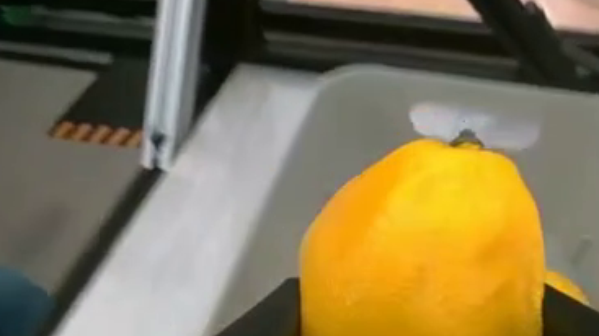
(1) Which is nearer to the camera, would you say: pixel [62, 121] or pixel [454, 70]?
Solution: Pixel [454, 70]
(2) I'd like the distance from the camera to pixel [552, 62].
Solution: Roughly 32.5 centimeters
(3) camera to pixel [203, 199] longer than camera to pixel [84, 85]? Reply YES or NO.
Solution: NO
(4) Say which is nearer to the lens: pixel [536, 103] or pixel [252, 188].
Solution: Pixel [536, 103]
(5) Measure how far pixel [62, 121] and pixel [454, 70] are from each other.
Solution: Roughly 162.9 centimeters
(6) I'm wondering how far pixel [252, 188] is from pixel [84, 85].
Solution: Roughly 174.7 centimeters
